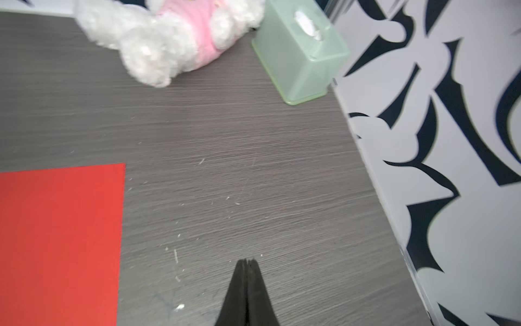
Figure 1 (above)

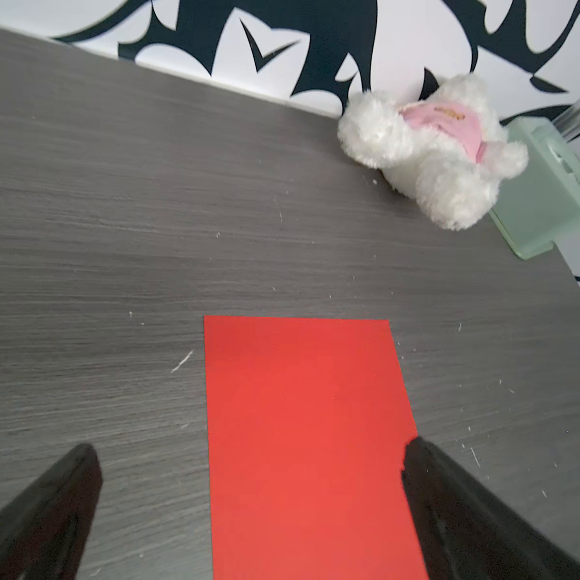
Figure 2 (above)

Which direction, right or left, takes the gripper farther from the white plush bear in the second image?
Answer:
left
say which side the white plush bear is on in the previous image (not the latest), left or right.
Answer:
left
